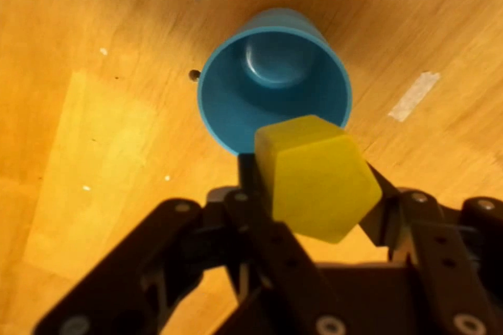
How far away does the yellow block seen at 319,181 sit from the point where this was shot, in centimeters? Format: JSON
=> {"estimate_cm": 13.0}
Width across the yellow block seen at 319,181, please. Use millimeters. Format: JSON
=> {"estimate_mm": 35}
